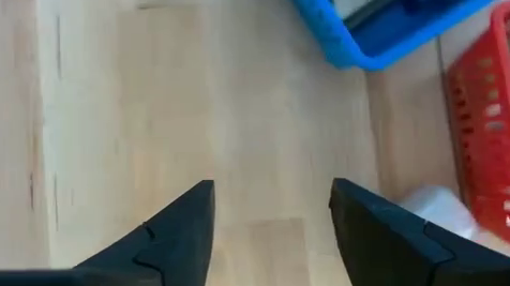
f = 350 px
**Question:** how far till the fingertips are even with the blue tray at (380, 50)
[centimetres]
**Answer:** ~4.9 centimetres

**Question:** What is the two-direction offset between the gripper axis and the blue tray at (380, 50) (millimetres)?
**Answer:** right 44 millimetres / up 39 millimetres

